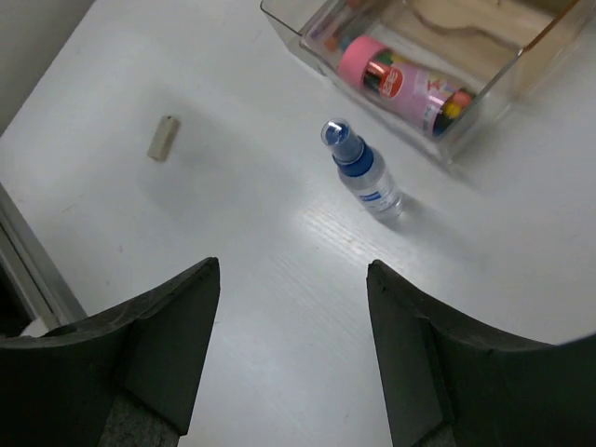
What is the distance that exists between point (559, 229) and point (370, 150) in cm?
15.1

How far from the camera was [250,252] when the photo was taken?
0.352 meters

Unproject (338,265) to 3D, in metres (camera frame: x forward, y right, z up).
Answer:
(0.313, 0.027, -0.038)

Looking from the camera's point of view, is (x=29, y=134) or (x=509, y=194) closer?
(x=509, y=194)

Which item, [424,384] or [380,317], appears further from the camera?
[380,317]

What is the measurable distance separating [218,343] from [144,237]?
0.521 ft

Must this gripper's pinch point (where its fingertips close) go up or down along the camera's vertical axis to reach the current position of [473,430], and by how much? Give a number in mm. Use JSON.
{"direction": "down", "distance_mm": 16}

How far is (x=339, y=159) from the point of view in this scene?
218 mm

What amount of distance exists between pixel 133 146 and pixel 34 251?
20.4 centimetres

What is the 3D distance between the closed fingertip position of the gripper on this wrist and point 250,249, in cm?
20.9

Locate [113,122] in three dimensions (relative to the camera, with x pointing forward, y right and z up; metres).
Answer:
(0.498, -0.265, 0.135)

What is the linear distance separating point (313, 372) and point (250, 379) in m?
0.059

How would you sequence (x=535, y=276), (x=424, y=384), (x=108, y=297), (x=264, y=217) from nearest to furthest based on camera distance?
(x=424, y=384), (x=535, y=276), (x=264, y=217), (x=108, y=297)

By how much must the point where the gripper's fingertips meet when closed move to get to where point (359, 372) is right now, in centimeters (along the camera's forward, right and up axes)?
(13.3, 4.7, -9.9)

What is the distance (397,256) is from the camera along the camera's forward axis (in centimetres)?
29.5

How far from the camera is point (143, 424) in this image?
0.083 m

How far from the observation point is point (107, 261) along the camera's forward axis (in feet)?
1.409

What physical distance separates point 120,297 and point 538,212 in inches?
16.24

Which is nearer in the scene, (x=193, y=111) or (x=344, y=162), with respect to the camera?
(x=344, y=162)

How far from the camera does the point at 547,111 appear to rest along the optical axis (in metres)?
0.279

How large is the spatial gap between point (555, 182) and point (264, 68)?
1.008ft

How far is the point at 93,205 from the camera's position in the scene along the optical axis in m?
0.467

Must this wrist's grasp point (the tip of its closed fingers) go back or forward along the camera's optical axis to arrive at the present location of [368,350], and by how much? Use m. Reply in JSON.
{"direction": "forward", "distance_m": 0.135}

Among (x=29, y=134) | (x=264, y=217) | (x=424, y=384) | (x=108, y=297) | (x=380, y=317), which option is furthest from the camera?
(x=29, y=134)

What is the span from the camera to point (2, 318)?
46.4cm

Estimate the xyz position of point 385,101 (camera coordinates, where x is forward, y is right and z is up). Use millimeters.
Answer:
(300, 65, 98)

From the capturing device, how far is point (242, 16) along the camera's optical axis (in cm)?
45.0
